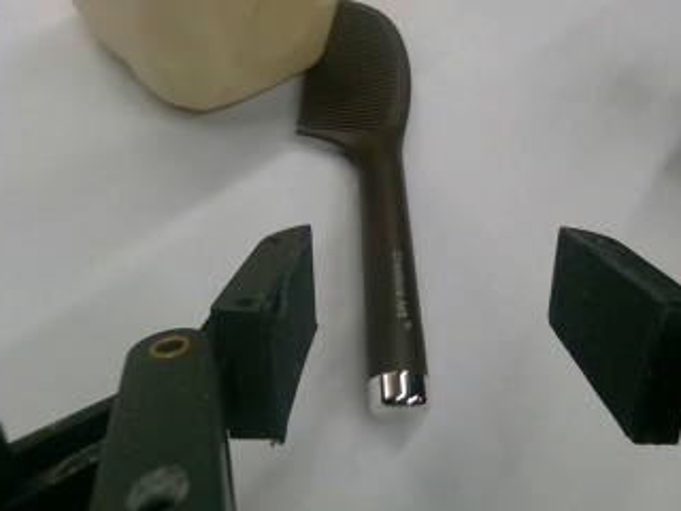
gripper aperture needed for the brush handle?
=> roughly 1.7 cm
